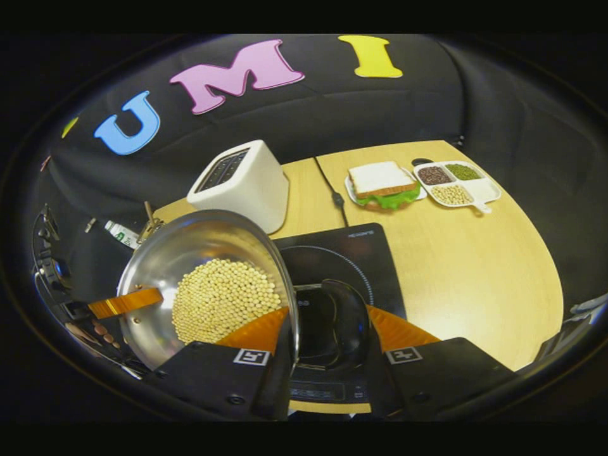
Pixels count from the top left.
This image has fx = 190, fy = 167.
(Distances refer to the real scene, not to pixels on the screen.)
The straight-line distance between the spot at [171, 263] and the spot at [264, 220] is 17.6 cm.
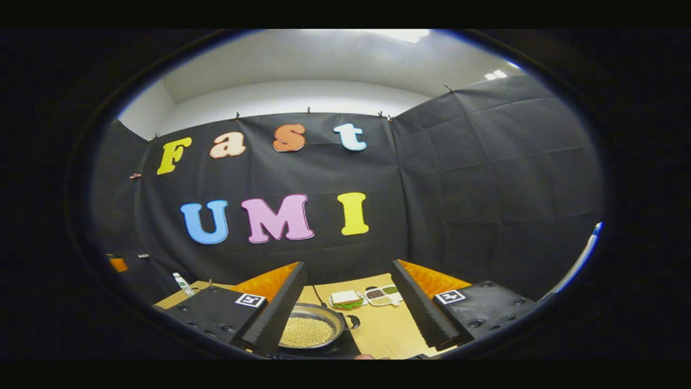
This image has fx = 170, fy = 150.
The straight-line distance between the spot at [424, 271] and the spot at [272, 198] is 98.4 cm.
